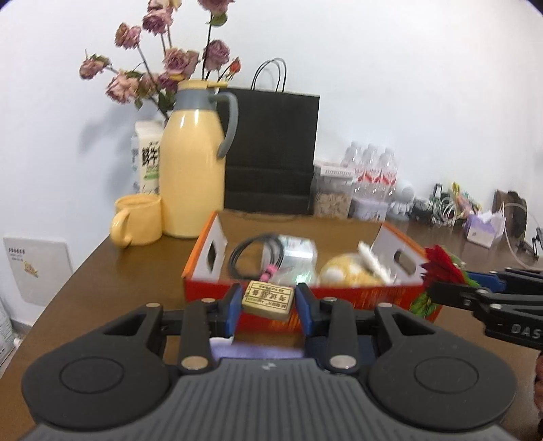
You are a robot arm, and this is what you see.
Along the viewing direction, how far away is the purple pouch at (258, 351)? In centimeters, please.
21.5 cm.

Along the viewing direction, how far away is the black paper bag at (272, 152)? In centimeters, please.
61.1 cm.

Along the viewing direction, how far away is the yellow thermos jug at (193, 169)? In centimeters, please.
45.3 cm.

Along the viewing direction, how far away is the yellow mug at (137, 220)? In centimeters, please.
42.3 cm.

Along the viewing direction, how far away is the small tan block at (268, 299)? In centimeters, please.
13.2 cm.

